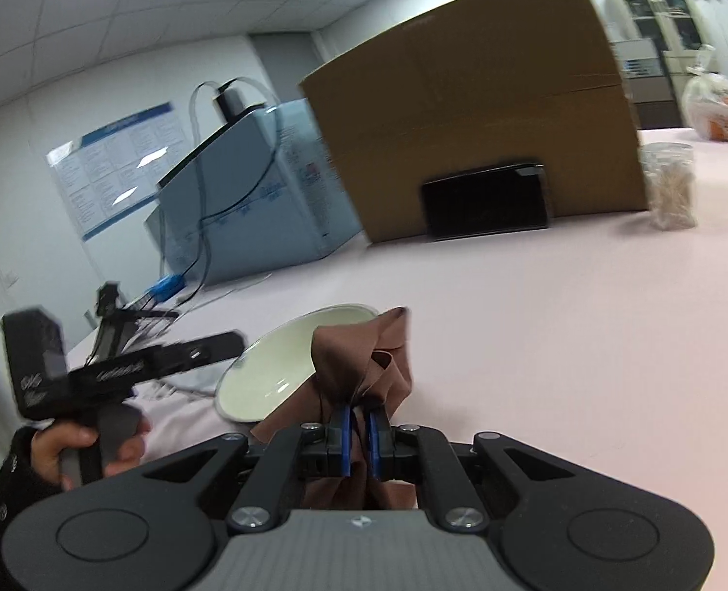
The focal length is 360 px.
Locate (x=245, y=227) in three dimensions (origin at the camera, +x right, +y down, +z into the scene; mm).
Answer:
(-234, -136, 688)

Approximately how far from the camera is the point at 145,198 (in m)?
2.45

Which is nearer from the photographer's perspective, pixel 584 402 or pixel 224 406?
pixel 584 402

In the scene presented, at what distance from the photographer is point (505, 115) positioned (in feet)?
1.20

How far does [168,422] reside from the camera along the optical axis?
322 mm

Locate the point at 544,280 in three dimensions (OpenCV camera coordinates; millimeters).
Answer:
(156, -15, 288)

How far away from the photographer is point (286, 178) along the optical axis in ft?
1.89

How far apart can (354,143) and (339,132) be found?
2.9 cm

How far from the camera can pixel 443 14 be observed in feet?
1.08

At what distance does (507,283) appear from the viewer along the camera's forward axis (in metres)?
0.31

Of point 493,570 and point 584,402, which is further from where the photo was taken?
point 584,402

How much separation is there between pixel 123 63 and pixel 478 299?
11.586 feet

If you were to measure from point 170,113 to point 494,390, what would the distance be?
3392mm

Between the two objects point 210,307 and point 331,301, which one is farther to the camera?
point 210,307

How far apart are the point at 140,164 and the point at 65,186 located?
2.162 ft

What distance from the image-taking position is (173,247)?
99.7 cm

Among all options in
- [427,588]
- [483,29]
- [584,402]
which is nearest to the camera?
[427,588]

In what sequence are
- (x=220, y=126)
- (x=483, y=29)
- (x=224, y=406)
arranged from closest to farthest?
(x=224, y=406), (x=483, y=29), (x=220, y=126)

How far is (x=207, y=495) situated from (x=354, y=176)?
523mm

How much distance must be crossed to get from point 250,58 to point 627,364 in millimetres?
4210

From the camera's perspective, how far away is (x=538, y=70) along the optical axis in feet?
1.02

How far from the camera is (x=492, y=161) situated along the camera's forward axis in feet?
1.33

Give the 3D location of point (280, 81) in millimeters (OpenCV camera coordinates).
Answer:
(-906, -2398, 3489)
